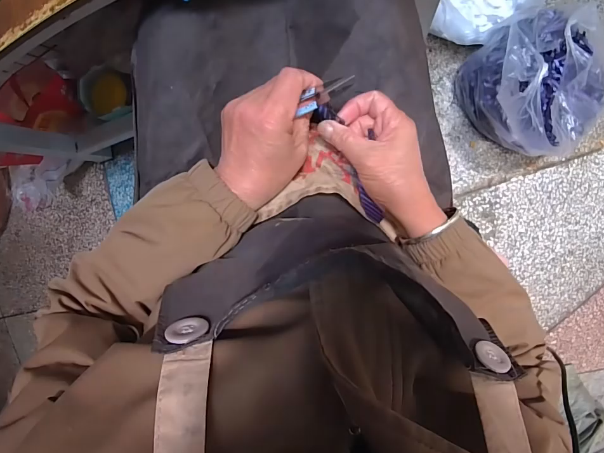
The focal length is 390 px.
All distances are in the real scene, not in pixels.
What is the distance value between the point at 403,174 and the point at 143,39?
33.6 cm

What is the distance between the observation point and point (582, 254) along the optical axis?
865 millimetres

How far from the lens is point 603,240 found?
84.4cm

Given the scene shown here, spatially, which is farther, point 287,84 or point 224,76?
point 224,76

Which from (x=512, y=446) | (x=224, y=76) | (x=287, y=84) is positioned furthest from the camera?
(x=224, y=76)

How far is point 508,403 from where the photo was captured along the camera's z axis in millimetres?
163

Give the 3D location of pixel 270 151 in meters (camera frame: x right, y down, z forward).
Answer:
(-0.025, -0.058, 0.299)

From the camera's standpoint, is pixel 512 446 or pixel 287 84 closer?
pixel 512 446

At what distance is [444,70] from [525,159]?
319mm

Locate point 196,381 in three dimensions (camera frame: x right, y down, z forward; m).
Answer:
(-0.049, 0.071, 0.164)

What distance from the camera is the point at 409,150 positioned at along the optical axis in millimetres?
322

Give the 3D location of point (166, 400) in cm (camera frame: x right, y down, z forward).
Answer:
(-6.3, 8.0, 15.8)

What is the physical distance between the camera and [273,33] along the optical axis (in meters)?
0.424

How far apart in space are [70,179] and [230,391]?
1.251m

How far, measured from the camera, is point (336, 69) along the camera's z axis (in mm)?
369

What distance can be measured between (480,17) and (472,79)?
0.159m

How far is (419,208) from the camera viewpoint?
0.324 m

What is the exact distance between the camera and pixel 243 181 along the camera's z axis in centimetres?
32.2

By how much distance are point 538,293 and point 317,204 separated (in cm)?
86.5

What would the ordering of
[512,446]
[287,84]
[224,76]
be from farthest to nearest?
1. [224,76]
2. [287,84]
3. [512,446]

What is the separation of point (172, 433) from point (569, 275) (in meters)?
1.076

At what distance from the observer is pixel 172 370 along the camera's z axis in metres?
0.171
